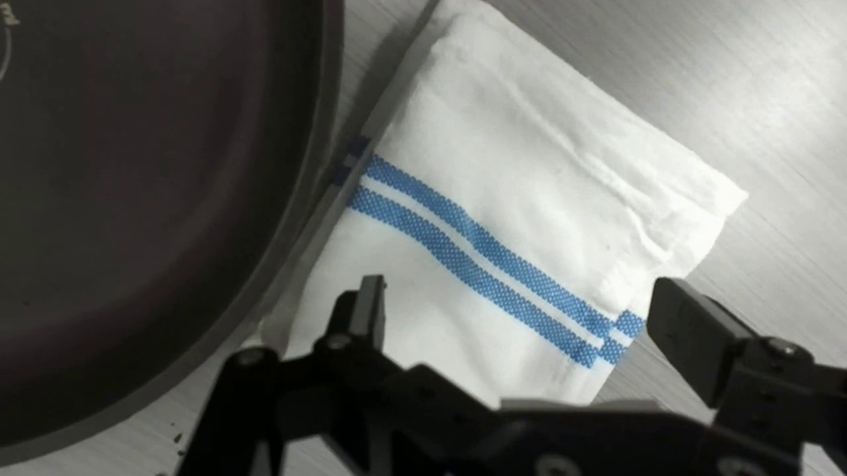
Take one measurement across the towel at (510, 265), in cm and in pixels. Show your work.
Real size ≈ 15.8 cm
Edges: (349, 154), (627, 346)
Size in the image = √((627 − 349)² + (346 − 154)²) = 338 px
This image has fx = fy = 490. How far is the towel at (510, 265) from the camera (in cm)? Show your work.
Distance from the camera = focal length × real size ÷ size in the image = 490 × 15.8 ÷ 338 = 22.9 cm
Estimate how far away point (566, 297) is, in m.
0.23
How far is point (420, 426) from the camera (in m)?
0.09
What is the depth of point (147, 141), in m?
0.21
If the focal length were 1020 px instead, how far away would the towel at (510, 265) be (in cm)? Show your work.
Distance from the camera = focal length × real size ÷ size in the image = 1020 × 15.8 ÷ 338 = 47.7 cm
